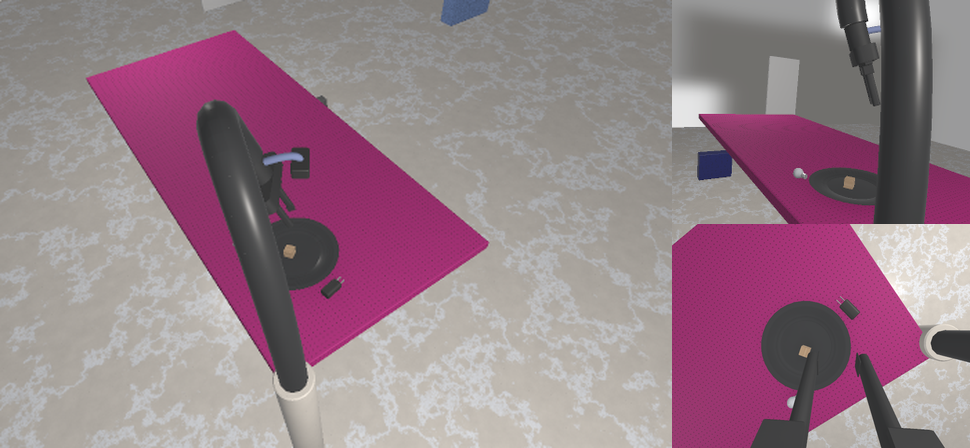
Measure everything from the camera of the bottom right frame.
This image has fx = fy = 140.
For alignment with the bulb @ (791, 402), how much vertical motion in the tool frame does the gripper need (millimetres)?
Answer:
225 down
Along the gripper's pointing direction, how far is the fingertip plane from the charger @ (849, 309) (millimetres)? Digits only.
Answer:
223
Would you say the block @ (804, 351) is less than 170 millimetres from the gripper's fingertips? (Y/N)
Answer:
N
